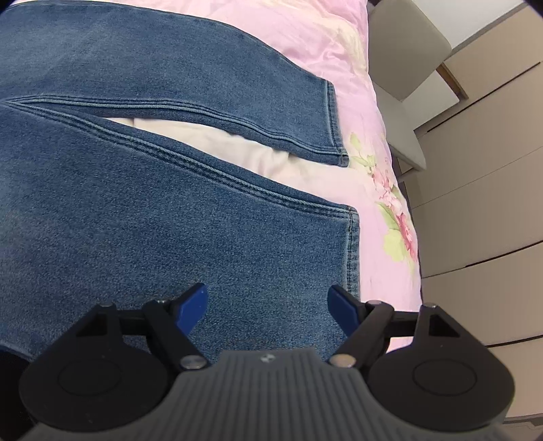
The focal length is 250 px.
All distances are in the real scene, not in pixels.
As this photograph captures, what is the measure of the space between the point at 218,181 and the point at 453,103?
1.543 m

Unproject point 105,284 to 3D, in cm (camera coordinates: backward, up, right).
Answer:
(-13.9, -3.8, -11.2)

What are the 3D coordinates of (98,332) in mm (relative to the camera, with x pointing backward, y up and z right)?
(-72, -39, -65)

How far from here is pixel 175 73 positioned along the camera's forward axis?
0.713 ft

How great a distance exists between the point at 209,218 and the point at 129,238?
0.211 ft

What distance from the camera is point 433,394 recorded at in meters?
0.038

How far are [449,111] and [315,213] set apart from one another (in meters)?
1.584

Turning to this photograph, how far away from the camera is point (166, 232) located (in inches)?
6.77

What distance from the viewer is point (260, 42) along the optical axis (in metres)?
0.299

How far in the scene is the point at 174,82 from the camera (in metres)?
0.214

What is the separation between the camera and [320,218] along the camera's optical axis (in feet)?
0.767

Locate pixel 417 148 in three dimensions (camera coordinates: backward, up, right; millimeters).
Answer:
(-864, 322, 590)

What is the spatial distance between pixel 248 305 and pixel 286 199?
0.101m

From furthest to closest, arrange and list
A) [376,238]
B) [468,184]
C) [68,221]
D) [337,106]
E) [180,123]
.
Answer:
[468,184] → [337,106] → [376,238] → [180,123] → [68,221]

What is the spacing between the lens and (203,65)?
0.782 ft

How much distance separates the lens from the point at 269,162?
0.833 feet

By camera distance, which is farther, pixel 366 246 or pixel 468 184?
pixel 468 184

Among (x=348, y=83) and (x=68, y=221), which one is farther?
(x=348, y=83)

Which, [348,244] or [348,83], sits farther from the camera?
[348,83]

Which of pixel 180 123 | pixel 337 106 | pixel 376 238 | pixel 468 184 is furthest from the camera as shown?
pixel 468 184

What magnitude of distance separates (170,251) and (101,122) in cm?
12.5

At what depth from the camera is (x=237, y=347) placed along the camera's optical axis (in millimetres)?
162

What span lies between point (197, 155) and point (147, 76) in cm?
11.4
